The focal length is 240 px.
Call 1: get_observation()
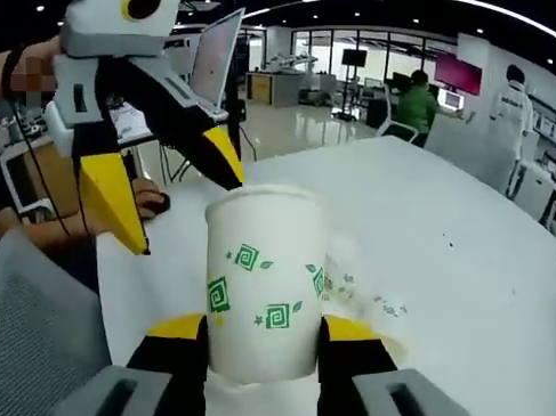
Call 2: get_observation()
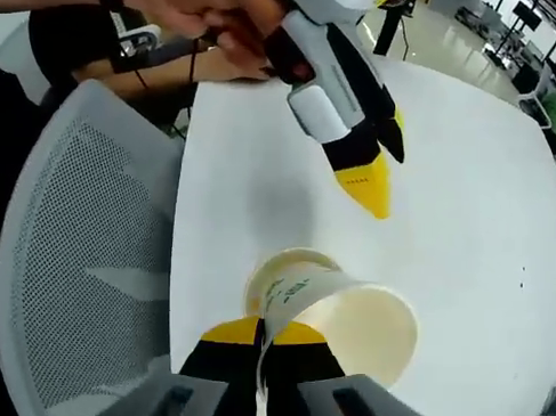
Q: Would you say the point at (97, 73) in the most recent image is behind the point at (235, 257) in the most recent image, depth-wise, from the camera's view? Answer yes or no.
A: Yes.
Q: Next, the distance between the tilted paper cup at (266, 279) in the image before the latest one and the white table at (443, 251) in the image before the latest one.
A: About 46.0 centimeters apart.
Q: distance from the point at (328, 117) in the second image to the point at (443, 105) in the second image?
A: Around 45.8 centimeters.
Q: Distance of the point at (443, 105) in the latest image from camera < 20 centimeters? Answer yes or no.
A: No.
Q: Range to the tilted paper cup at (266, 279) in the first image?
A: Around 8.9 centimeters.
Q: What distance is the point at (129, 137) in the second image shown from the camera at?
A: About 23.2 centimeters.
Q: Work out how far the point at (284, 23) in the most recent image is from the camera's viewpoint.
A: The point at (284, 23) in the most recent image sits about 8.9 centimeters away.
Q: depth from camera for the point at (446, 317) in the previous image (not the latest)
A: About 27.2 centimeters.
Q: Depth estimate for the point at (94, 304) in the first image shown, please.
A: Maybe 24.7 centimeters.
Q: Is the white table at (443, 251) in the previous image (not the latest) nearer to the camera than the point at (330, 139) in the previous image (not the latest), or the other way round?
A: It's the white table at (443, 251) in the previous image (not the latest).
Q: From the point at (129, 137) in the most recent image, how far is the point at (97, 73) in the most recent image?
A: Somewhere around 27.2 centimeters.
